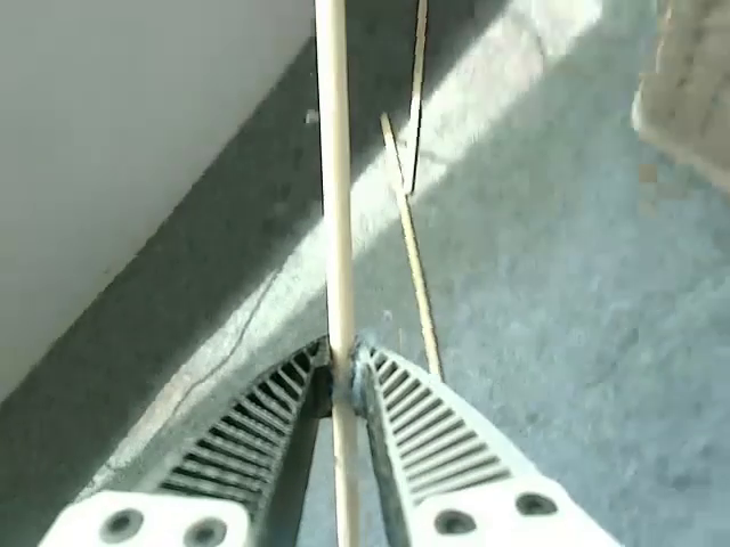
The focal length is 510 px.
Seen from the camera, the surface at x=358, y=267 lies at a depth of 0.343 meters.
The z-distance from the camera to the surface at x=564, y=117 is 0.301 meters.
Of the surface at x=203, y=250 and the surface at x=472, y=38, the more distant from the viewpoint is the surface at x=203, y=250.
From where the picture was taken, the surface at x=273, y=431 is about 0.097 meters away.
As far as I can tell, the surface at x=721, y=298 is 0.260 meters from the camera.
The depth of the surface at x=42, y=527 is 0.415 meters.
The distance from the surface at x=273, y=431 to the surface at x=564, y=117 is 0.272 meters.
